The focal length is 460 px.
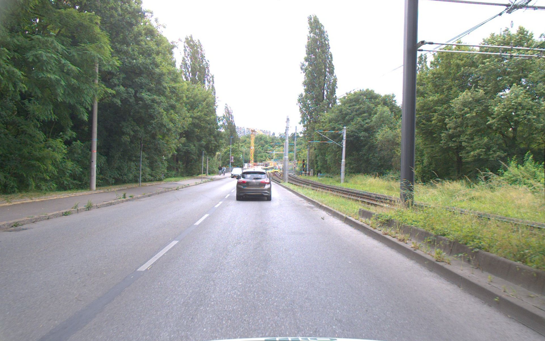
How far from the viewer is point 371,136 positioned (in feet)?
207

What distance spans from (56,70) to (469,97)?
30.2 meters

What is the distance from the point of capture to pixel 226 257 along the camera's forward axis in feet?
27.3

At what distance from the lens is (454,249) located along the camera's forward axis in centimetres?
764

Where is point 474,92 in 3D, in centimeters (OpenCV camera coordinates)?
(1730, -635, 3906)

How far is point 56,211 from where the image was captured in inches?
589

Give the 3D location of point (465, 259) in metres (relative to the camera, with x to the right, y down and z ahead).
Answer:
(3.03, 1.33, 7.18)

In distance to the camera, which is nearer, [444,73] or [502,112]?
[502,112]

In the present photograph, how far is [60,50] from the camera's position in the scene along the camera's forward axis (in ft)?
50.0

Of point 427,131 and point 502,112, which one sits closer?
point 502,112

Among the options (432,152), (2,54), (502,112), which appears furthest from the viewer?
(432,152)

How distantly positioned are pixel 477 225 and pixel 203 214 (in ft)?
32.3

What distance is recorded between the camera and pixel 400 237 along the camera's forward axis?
971 centimetres

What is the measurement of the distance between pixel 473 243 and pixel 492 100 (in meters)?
35.1

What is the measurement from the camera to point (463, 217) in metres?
8.86

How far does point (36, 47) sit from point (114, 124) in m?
15.7

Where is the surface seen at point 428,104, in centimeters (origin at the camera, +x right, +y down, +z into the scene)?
(1357, -550, 3983)

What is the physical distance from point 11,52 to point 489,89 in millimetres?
32402

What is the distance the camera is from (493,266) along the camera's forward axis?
6404 millimetres

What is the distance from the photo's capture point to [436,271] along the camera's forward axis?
7.22 metres

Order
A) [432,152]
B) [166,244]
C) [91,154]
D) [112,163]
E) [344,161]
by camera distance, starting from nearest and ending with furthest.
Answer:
[166,244]
[91,154]
[112,163]
[432,152]
[344,161]

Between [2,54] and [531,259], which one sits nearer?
[531,259]

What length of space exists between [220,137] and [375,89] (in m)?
23.6
